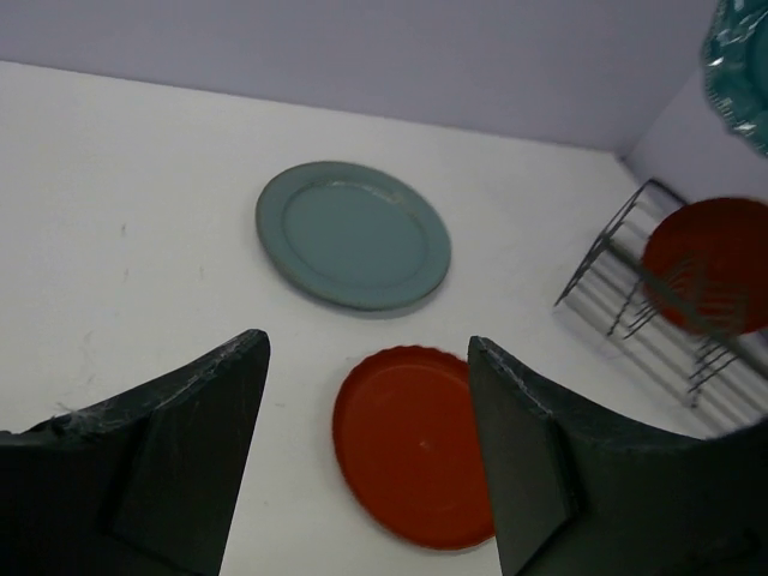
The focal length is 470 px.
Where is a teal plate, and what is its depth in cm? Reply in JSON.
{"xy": [345, 231], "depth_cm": 52.2}
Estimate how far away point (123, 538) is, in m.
0.071
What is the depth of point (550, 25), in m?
0.660
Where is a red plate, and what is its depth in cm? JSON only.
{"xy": [406, 443], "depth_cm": 39.3}
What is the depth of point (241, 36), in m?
0.582
